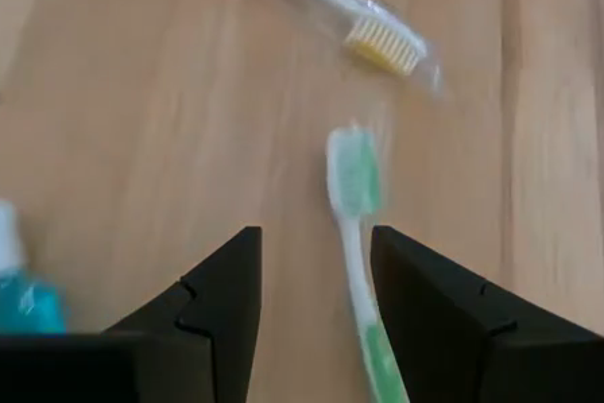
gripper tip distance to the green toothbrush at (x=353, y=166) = 57 mm.
